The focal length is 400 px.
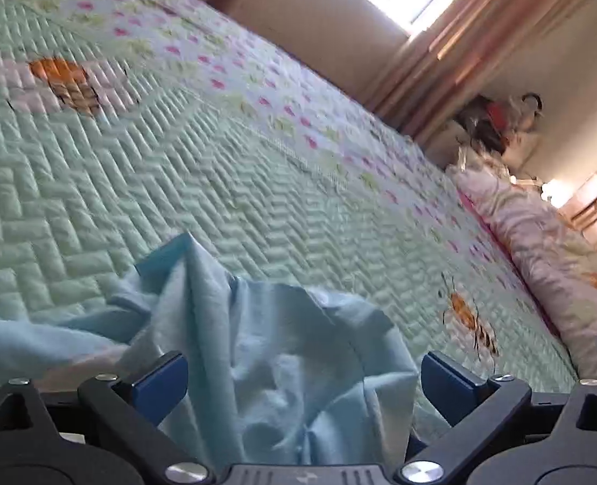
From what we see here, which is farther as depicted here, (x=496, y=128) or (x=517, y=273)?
(x=496, y=128)

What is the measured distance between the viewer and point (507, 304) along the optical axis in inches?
28.47

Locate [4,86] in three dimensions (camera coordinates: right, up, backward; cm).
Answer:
(-24.4, 13.2, -24.7)

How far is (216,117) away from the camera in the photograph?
464 mm

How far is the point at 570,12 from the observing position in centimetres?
168.3

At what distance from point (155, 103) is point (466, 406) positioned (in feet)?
1.309

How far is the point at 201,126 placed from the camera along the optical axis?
16.51 inches

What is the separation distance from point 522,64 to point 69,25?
7.819 feet

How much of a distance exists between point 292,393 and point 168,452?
0.488 ft

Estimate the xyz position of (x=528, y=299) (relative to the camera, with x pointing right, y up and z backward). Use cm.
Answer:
(59.1, -14.1, -90.3)

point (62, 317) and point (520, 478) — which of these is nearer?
point (520, 478)

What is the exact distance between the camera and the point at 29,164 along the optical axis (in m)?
0.219

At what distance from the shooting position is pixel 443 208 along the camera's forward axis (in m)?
0.964

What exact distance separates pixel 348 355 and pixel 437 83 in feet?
6.963

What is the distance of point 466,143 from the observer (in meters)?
1.954

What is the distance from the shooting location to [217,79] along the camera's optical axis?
57.6 centimetres

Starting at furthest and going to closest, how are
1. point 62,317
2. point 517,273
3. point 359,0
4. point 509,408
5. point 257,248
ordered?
point 359,0, point 517,273, point 257,248, point 62,317, point 509,408

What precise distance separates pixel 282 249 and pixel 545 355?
64.2cm

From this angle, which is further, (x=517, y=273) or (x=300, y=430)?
(x=517, y=273)

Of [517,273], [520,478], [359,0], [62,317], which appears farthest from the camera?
[359,0]

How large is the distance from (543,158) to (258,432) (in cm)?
227.9

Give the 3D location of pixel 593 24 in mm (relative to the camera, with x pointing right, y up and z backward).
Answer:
(1877, 1433, -1760)

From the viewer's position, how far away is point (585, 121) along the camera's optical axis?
5.597 feet
